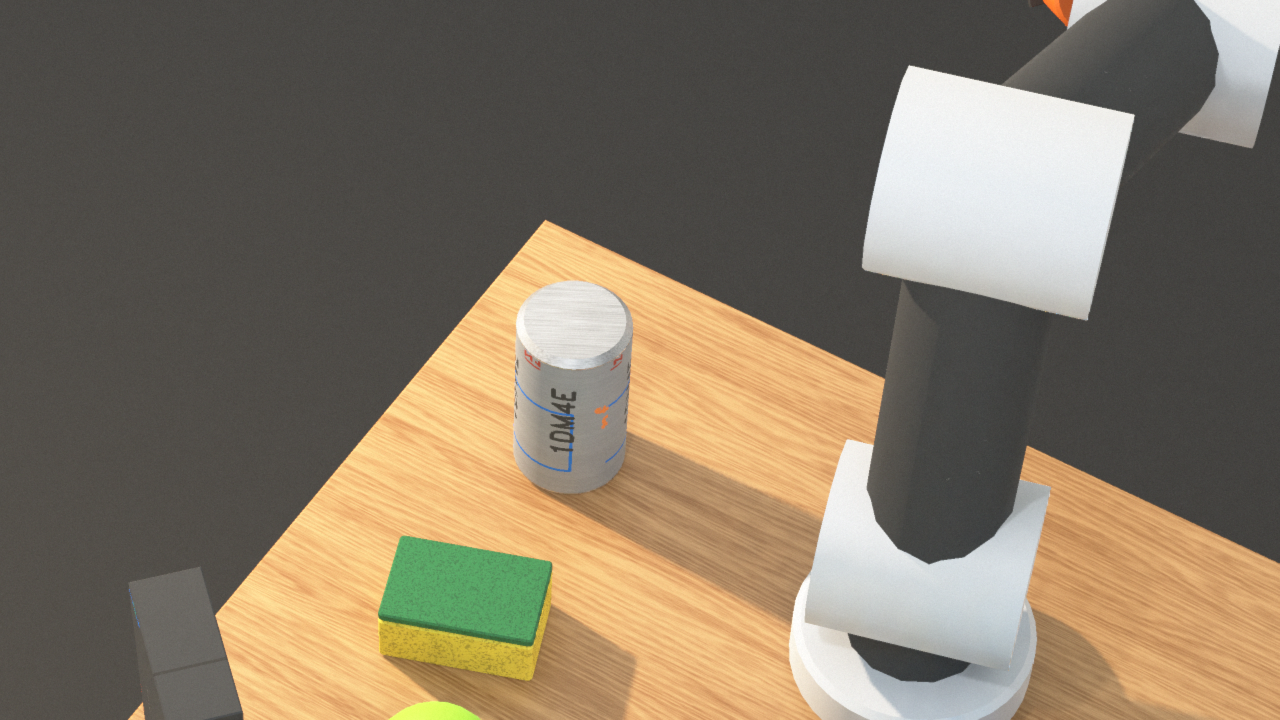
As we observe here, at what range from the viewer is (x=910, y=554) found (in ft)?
5.90

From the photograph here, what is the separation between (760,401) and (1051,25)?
141.6 centimetres

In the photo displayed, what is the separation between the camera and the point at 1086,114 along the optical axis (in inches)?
64.97

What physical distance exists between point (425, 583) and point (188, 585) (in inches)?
8.16

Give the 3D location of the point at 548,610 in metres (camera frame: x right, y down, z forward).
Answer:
(-0.052, 0.142, 1.930)

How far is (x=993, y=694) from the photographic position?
187.2cm

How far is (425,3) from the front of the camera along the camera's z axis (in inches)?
132.04

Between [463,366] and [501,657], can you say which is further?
[463,366]

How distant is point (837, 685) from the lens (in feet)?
6.14

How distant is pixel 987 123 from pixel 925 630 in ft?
1.03

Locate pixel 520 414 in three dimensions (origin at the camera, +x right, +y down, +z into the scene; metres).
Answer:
(-0.069, 0.031, 1.958)

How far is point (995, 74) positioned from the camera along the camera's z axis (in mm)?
3325

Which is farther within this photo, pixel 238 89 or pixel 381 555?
pixel 238 89

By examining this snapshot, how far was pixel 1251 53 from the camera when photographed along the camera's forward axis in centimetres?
183.3

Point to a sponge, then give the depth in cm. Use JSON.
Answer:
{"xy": [465, 607], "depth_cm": 188.8}

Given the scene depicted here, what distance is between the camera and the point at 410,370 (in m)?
3.05

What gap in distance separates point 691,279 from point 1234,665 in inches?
49.67

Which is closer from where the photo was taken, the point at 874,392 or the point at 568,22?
the point at 874,392
